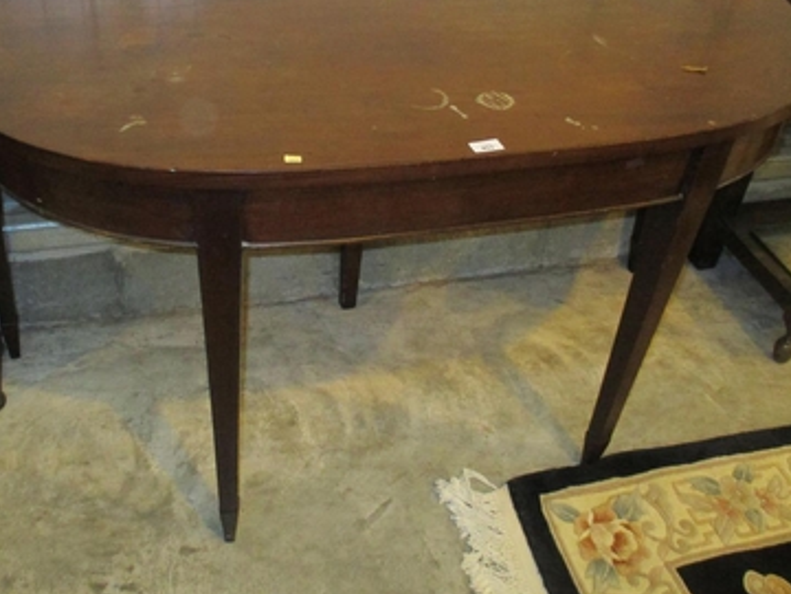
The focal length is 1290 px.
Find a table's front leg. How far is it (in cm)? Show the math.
Position in the image: (225, 337)
Edge pixels: (216, 192), (229, 540)
Apparent span = √((229 − 216)² + (540 − 192)²) = 348 px
Physical span ≈ 56.5 cm
Distance from the camera = focal length × physical span ÷ apparent span = 1290 × 56.5 ÷ 348 = 209.4 cm
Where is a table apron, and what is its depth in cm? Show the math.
Position in the image: (348, 203)
Edge pixels: (5, 190), (763, 157)
Apparent span = √((763 − 5)² + (190 − 157)²) = 759 px
Physical span ≈ 121.1 cm
Distance from the camera = focal length × physical span ÷ apparent span = 1290 × 121.1 ÷ 759 = 205.8 cm
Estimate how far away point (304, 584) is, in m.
2.417
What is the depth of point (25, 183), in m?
2.077
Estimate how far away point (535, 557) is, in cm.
247.2
